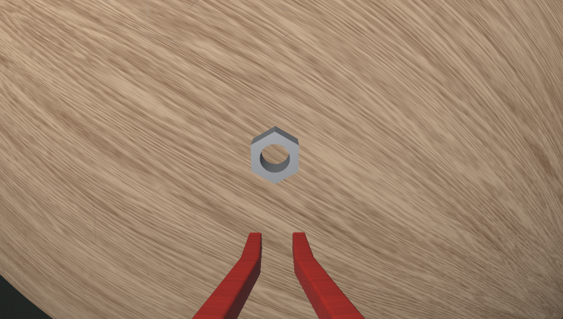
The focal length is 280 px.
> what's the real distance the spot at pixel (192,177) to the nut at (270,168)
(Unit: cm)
6.4 cm
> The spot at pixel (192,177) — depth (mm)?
209 mm
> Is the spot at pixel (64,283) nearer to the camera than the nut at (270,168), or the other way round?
The nut at (270,168)
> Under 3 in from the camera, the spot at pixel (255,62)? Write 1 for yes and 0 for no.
0
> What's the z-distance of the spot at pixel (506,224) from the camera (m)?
0.229 m
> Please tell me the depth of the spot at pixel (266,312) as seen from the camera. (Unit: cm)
26.1 cm
